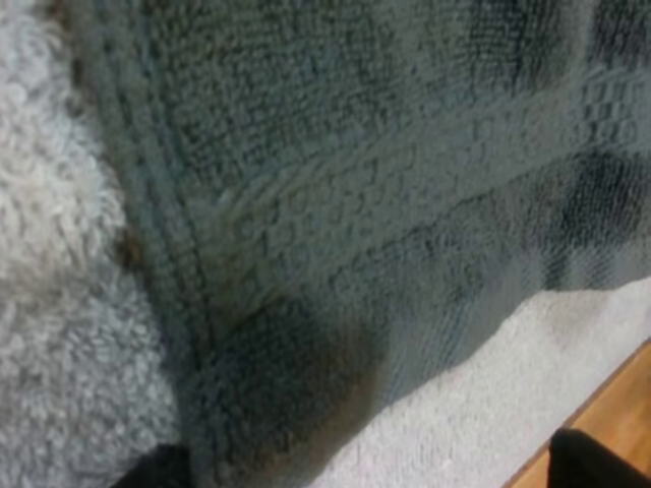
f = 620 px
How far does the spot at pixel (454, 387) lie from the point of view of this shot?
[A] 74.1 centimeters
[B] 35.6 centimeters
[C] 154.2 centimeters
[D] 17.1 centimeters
[D]
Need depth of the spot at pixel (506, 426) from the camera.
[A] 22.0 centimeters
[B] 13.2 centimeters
[A]
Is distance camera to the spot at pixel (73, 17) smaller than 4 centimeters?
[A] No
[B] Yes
[A]
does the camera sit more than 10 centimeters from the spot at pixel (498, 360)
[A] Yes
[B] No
[A]
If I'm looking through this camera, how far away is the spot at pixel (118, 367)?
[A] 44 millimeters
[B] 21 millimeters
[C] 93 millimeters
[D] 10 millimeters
[C]
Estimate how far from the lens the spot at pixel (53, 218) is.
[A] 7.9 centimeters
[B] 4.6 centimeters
[A]
